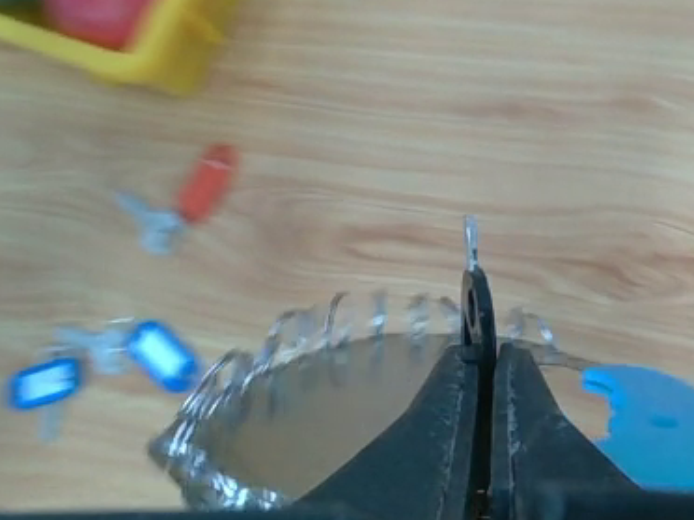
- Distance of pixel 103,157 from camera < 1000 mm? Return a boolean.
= True
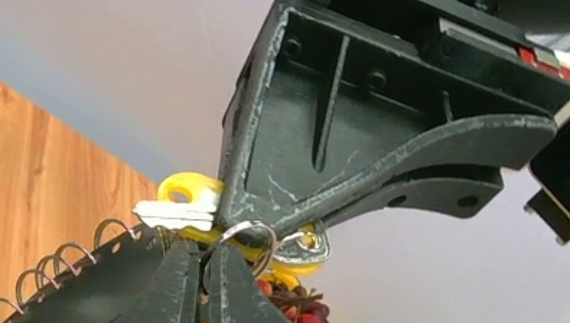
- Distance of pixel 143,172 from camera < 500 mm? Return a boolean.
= False
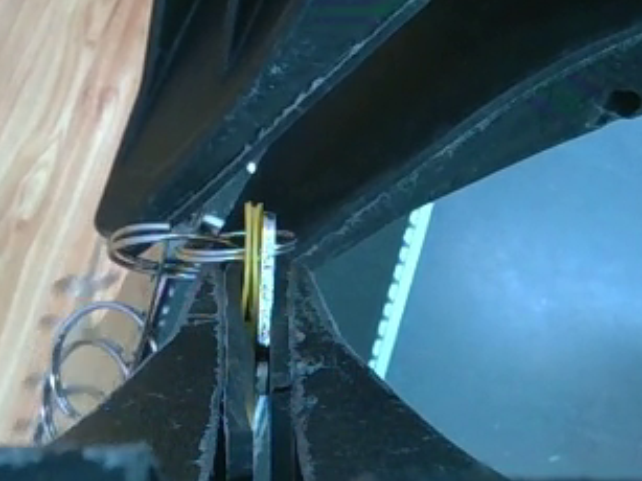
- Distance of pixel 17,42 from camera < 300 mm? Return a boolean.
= False
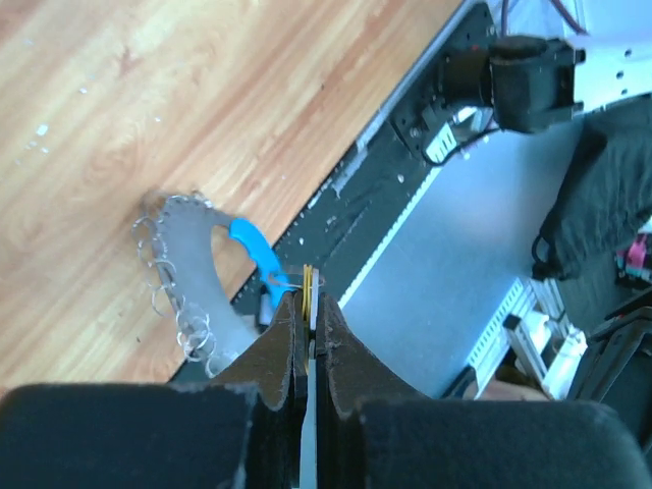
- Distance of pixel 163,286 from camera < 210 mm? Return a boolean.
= False
